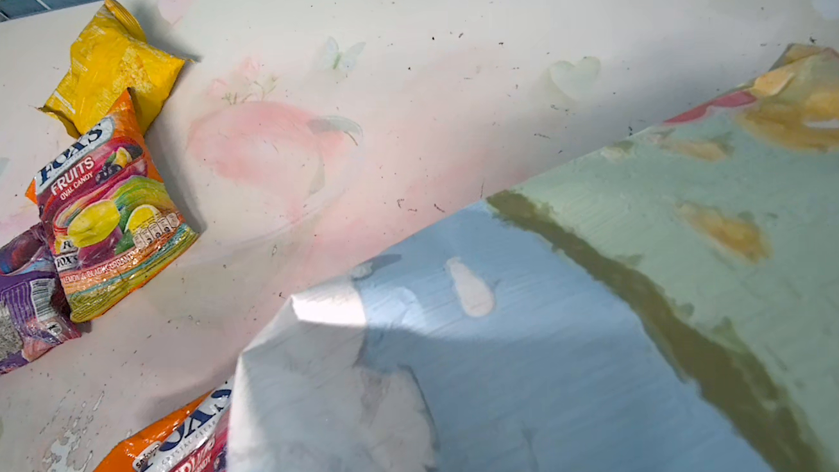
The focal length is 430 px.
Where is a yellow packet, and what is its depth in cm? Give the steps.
Location: (114, 63)
Edges: (72, 137), (145, 38)
Span in the image = sqrt((145 - 72)**2 + (137 - 38)**2) = 123 px
Real span ~ 11.8 cm
Distance from the camera = focal length * real span / span in the image = 430 * 11.8 / 123 = 41.3 cm
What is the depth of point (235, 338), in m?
0.342
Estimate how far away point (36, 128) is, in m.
0.473
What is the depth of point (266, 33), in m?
0.414
